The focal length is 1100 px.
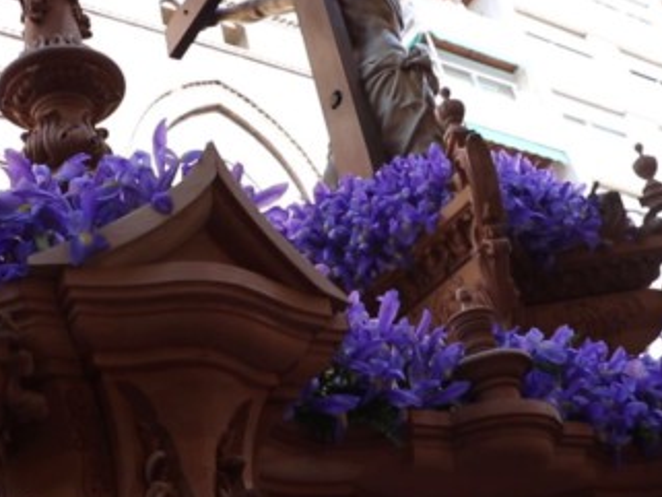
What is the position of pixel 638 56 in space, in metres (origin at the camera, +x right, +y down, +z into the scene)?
(5.06, -3.20, 18.84)

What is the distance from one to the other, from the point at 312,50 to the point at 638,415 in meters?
1.45

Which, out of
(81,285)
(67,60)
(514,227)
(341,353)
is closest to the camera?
(81,285)

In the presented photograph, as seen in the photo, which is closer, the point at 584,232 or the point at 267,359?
the point at 267,359

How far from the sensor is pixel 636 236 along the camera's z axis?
2.15 m

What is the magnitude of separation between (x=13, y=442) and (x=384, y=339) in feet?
1.60

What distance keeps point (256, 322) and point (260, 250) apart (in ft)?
0.26

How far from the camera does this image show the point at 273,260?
1132 millimetres

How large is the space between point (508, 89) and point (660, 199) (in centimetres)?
1356

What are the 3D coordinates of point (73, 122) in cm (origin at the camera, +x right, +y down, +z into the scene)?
(-40, -20, 169)

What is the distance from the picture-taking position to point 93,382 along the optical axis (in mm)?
1059

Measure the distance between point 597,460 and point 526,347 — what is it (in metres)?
0.17

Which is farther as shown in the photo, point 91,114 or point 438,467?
point 91,114

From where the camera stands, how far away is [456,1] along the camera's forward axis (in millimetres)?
16589

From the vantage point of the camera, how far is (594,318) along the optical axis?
211 centimetres

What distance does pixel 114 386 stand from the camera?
1.05 meters

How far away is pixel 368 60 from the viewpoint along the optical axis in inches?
98.5

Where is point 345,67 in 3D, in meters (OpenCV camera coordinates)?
(0.03, -0.41, 2.50)

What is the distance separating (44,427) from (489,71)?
14957mm

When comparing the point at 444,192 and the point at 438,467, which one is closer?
the point at 438,467

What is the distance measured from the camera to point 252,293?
1091mm

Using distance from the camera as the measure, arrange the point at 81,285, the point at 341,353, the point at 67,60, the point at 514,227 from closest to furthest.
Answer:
1. the point at 81,285
2. the point at 341,353
3. the point at 67,60
4. the point at 514,227

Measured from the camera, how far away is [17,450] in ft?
3.39
